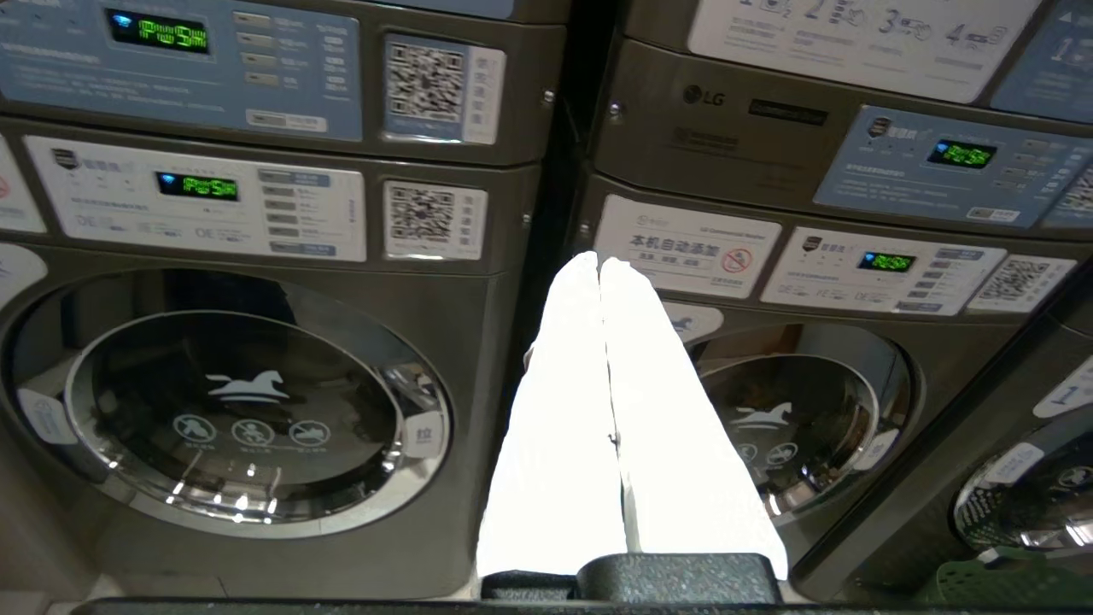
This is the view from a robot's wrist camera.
[INFO] the white door label seen at <700, 253> tip-to-tip length: 193 millimetres.
